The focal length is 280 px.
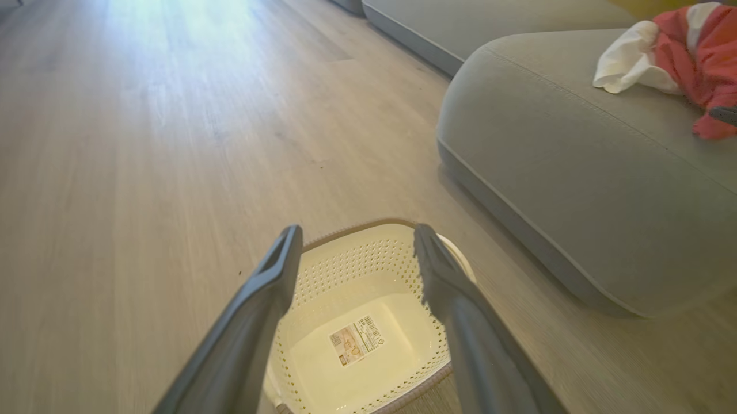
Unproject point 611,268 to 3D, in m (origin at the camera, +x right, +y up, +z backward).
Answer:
(0.391, -0.109, -0.433)

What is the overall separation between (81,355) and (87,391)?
0.205 ft

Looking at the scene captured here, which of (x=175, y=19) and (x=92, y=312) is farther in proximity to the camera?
(x=175, y=19)

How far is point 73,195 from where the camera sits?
64.9 cm

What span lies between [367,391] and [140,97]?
3.731 feet

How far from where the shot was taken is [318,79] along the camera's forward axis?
1137mm

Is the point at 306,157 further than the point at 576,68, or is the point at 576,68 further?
the point at 306,157

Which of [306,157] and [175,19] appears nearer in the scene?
[306,157]

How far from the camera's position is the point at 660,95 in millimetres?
398

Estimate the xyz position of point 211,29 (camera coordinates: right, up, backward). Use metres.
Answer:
(-0.790, 0.878, -1.420)

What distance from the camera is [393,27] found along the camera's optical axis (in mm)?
1403

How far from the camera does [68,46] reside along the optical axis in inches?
46.24

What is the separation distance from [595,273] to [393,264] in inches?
13.49

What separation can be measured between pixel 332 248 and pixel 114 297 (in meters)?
0.42

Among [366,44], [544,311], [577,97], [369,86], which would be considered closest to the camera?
[577,97]

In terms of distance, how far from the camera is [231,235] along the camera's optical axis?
0.62 meters

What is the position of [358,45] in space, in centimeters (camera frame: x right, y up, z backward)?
(-3.5, 78.0, -141.9)

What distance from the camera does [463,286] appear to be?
77mm

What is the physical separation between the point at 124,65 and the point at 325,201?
1098 millimetres

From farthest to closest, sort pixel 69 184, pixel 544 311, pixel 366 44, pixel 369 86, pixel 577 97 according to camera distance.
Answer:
pixel 366 44
pixel 369 86
pixel 69 184
pixel 544 311
pixel 577 97

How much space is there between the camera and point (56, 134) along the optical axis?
788mm

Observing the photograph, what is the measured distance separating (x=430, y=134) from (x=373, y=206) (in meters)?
0.38

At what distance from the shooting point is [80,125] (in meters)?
0.82
